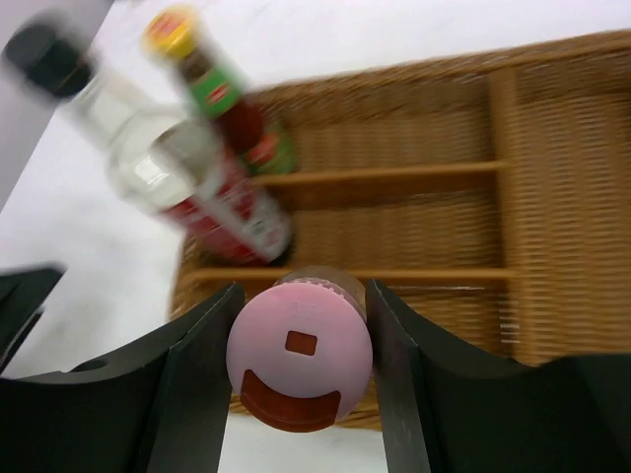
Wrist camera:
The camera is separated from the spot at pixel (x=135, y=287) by 426 mm.
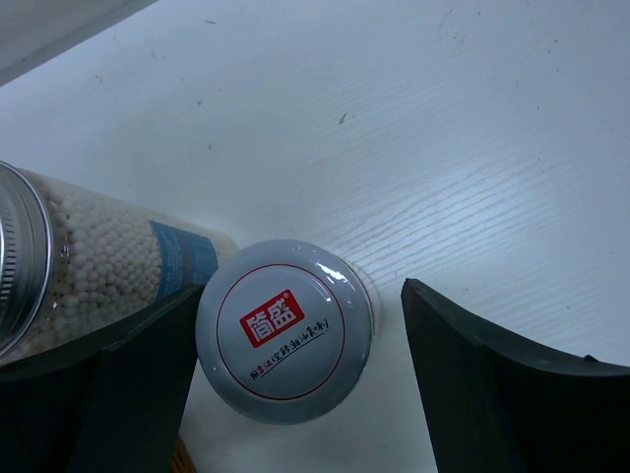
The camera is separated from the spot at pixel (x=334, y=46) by 240 mm.
